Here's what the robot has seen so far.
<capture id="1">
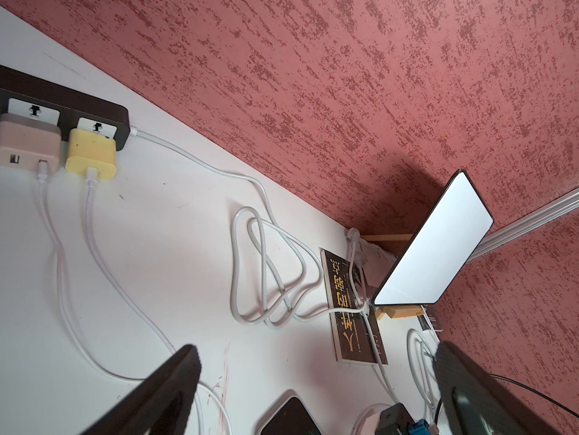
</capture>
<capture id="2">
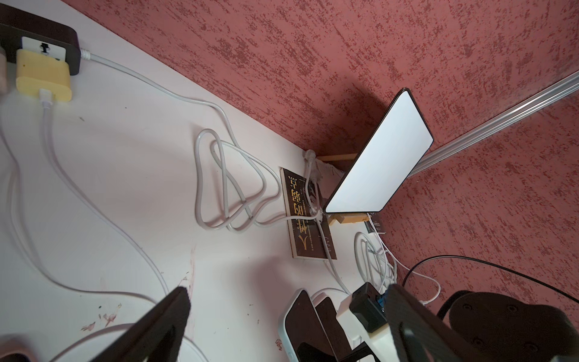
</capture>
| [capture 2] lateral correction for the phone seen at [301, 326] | right |
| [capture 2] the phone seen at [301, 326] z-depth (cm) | 24.2 |
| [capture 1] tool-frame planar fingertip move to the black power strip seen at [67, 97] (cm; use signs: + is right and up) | [-27.6, +7.6] |
